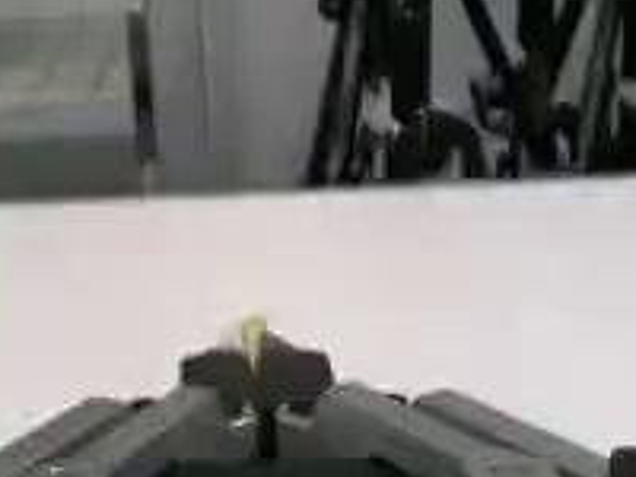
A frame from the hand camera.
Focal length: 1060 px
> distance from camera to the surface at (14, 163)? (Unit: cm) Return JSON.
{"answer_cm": 136.8}
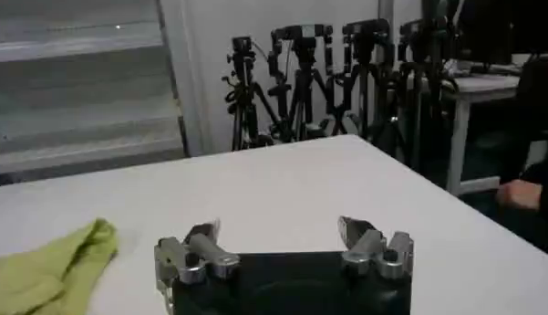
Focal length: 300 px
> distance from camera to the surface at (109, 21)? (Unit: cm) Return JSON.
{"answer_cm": 134.4}
